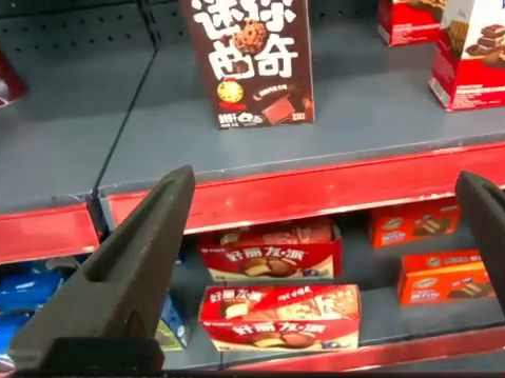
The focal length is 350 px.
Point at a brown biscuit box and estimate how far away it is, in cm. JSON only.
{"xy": [249, 33], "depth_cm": 26.4}
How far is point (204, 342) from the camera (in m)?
0.571
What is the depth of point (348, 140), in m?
0.287
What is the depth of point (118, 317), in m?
0.070
